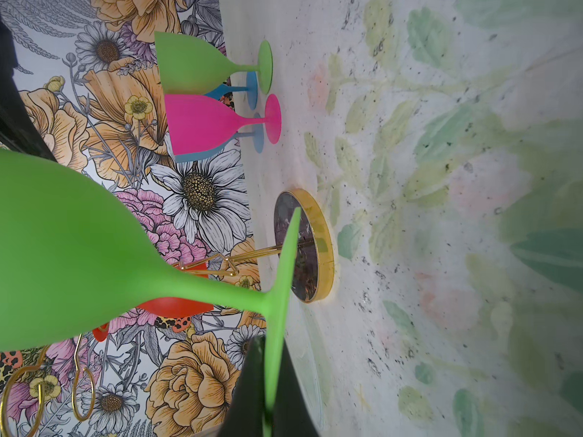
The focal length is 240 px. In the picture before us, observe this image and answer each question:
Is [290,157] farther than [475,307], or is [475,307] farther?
[290,157]

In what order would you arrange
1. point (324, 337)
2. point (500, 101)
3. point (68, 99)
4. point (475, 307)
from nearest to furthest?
point (500, 101), point (475, 307), point (324, 337), point (68, 99)

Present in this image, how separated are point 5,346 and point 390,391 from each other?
28.4 cm

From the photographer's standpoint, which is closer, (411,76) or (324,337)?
(411,76)

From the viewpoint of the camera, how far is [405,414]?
23.9cm

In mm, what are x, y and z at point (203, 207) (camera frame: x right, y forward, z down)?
(-251, 669, -29)

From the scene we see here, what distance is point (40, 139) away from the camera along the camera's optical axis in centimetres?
12.7

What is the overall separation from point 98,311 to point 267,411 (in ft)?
0.23

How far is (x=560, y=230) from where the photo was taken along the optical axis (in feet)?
0.41

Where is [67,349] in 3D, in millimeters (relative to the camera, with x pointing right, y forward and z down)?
(-547, 559, 299)

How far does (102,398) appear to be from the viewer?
0.59 meters

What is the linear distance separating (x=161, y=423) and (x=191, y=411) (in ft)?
0.26

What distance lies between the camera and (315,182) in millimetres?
319

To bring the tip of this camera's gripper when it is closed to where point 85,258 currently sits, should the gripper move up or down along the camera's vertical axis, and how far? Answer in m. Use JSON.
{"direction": "up", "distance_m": 0.035}

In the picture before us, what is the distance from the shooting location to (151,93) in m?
0.61

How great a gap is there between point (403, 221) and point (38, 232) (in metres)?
0.21

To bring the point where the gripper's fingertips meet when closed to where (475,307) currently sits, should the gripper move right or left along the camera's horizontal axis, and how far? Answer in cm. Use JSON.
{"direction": "right", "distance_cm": 12.2}

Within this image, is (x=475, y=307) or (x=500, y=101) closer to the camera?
(x=500, y=101)

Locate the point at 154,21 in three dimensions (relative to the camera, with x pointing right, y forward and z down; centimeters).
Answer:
(-36.7, 60.9, -49.4)

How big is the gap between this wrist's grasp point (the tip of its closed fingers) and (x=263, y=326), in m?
0.71

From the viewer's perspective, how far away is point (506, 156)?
5.37 inches

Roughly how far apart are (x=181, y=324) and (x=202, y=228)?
0.824ft

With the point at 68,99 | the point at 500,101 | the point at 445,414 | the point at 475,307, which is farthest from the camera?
the point at 68,99

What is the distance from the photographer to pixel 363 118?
0.727 ft

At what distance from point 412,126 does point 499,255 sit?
9.1 centimetres

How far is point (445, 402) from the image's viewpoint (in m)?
0.20

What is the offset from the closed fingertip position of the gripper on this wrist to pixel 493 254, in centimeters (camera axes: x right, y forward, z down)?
(12.2, 5.5, -2.9)
